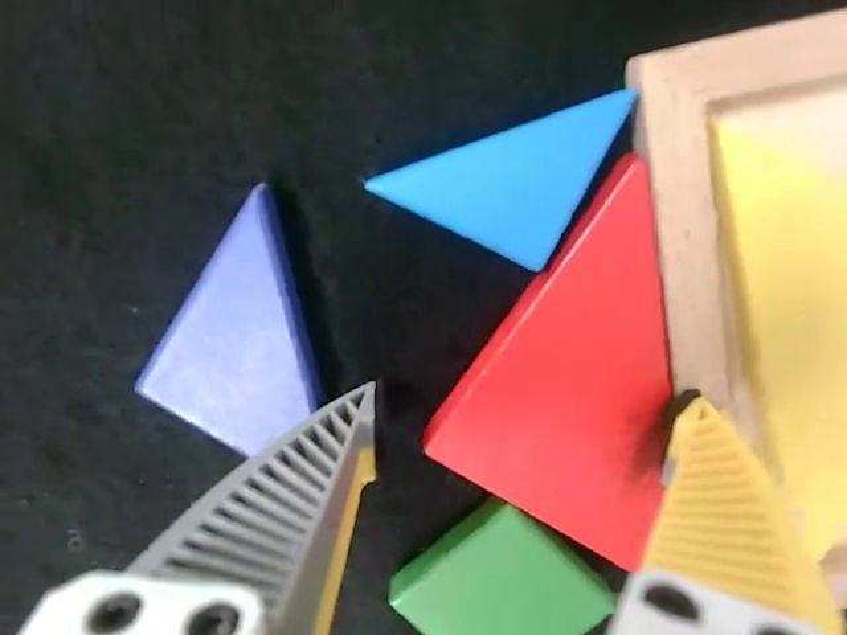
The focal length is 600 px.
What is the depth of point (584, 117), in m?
0.10
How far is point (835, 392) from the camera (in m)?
0.11
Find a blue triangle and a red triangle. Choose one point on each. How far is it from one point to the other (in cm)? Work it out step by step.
Blue triangle: at (507, 191), depth ≈ 10.2 cm
Red triangle: at (548, 422), depth ≈ 11.5 cm
Difference in the image plane ≈ 4.3 cm
Depth difference = 11.5 − 10.2 = 1.3 cm
Total distance = √(difference in the image plane² + depth difference²) = √(4.3² + 1.3²) = 4.5 cm
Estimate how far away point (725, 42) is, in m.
0.09
